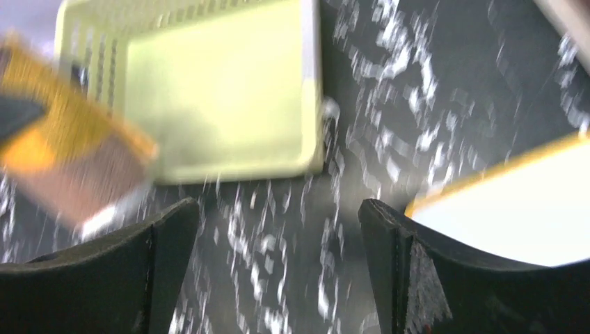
Does the end effector need a leftward or rightward shift to align with the basket at (202, 67)? -> left
In gripper-forward terms, how far away is the basket at (202, 67) from the tips? -> 24.4 centimeters
